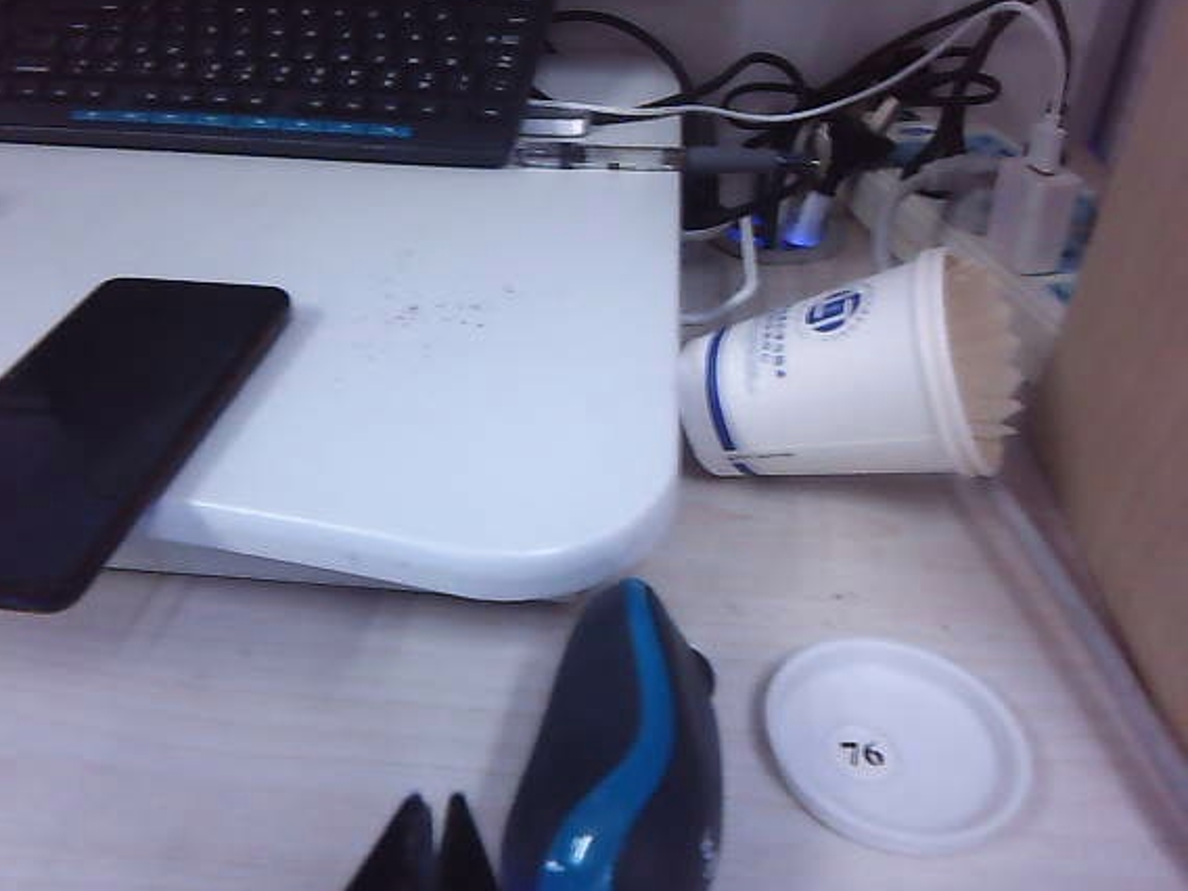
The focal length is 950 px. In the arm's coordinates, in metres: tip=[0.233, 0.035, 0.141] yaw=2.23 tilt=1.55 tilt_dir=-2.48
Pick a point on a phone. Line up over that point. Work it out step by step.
Phone: pixel (9, 513)
Where the gripper would land: below the image
Gap right in the image ≈ -0.133 m
Gap up in the image ≈ 0.139 m
Image right, in the arm's axes = (cos(yaw), sin(yaw)) = (cos(2.23), sin(2.23)) = (-0.612, 0.790)
Image up, in the arm's axes = (-sin(yaw), cos(yaw)) = (-0.790, -0.612)
Move = gap right · image right + gap up · image up = -0.133 · (-0.612, 0.790) + 0.139 · (-0.790, -0.612) = (-0.028, -0.190) m
Goal = tip + move = (0.233, 0.035) + (-0.028, -0.190) = (0.205, -0.155) m
Length of the move = √((-0.028)² + (-0.190)²) = 0.192 m
Lined up to begin with (within 0.02 m)? 0.192 ≥ 0.02, so no
